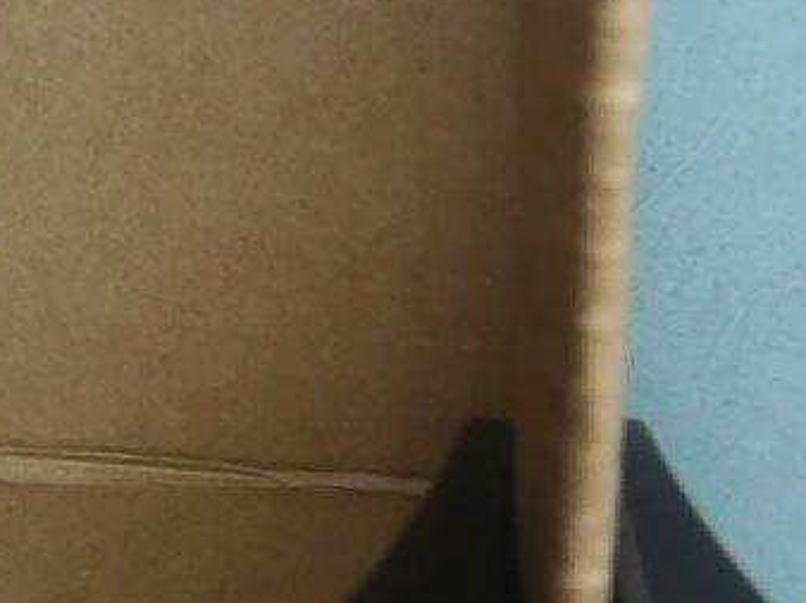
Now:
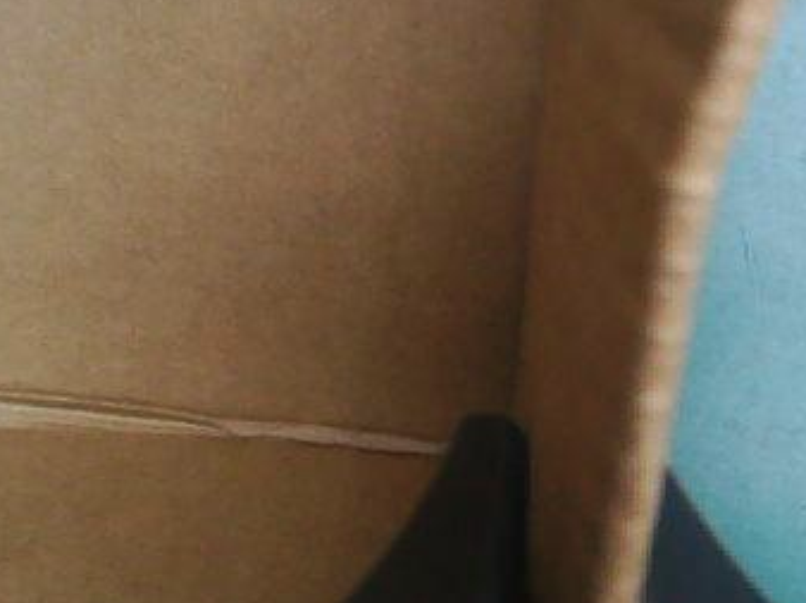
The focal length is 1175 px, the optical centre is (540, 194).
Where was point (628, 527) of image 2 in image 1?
moved
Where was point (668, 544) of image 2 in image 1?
on the gripper
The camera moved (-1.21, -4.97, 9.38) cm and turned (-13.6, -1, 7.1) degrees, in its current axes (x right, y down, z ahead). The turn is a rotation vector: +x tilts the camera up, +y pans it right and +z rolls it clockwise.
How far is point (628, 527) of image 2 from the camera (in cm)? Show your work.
Same point in image 1: it moved, so can't triangulate
Estimated depth ~ 8.6 cm
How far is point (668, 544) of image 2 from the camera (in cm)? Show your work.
Same point in image 1: it moves with the camera, so can't triangulate
Estimated depth ~ 9.4 cm
